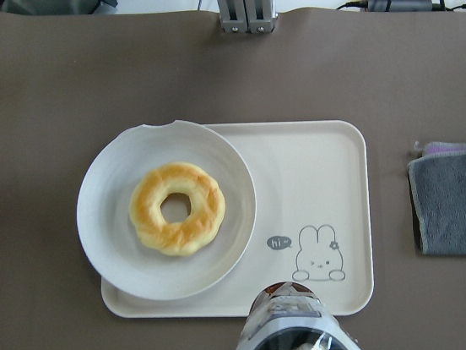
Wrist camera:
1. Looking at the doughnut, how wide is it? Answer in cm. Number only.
10.2
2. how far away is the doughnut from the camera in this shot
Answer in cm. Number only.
42.8
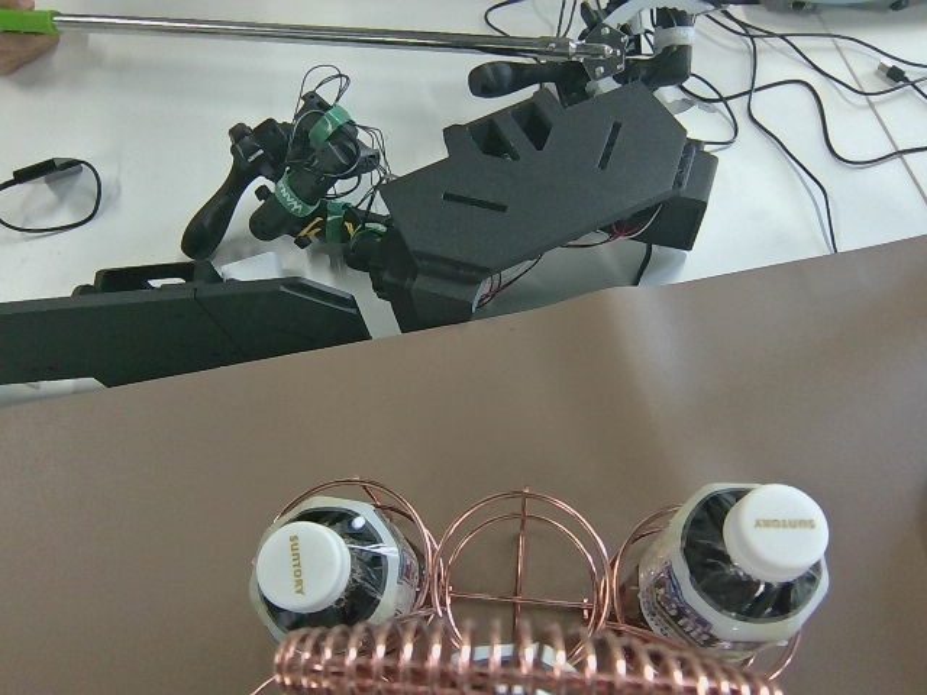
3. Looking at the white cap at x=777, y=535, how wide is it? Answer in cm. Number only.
3.4
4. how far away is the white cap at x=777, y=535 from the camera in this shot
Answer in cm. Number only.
23.3
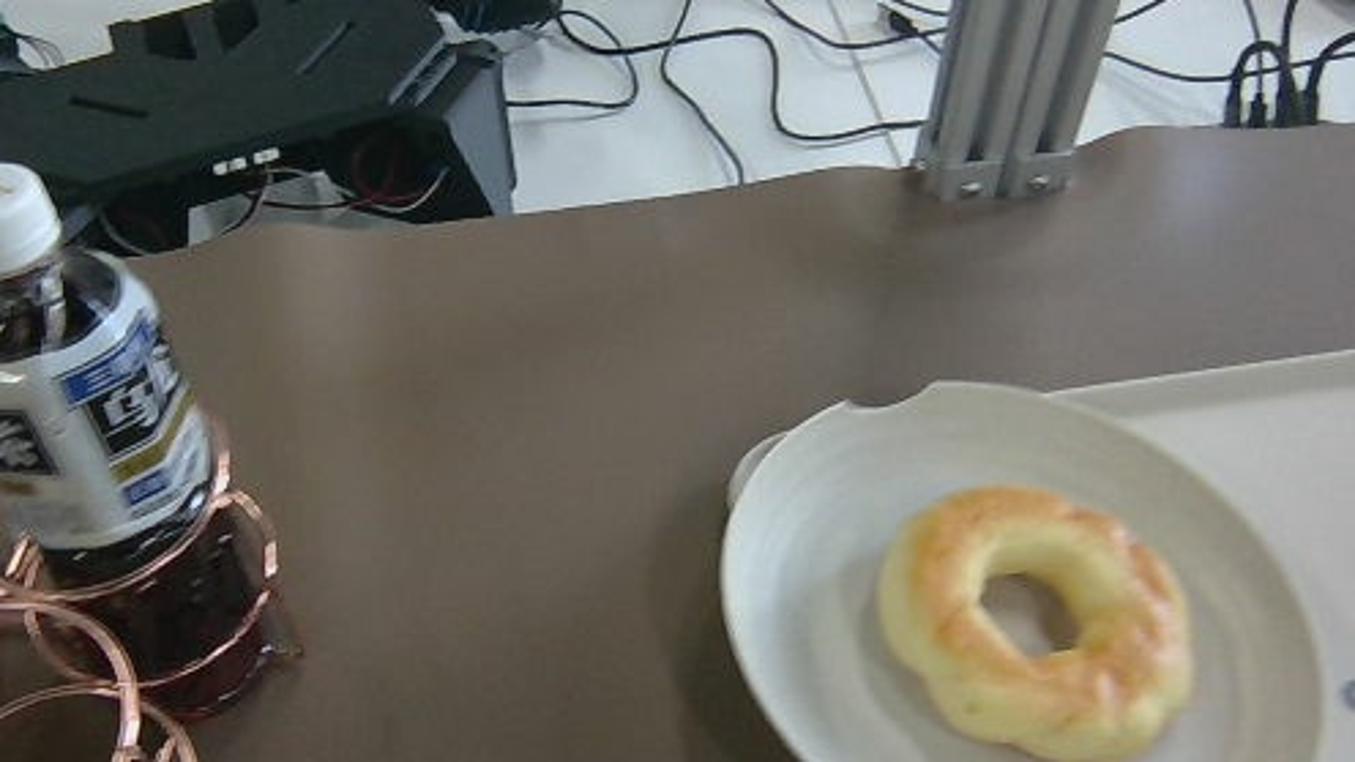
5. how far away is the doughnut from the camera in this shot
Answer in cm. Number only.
41.8
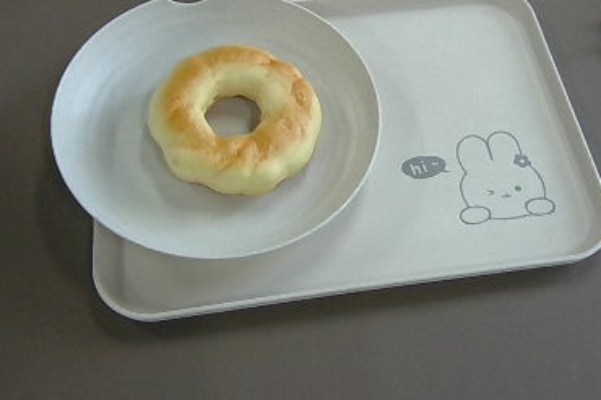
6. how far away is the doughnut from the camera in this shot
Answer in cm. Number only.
44.3
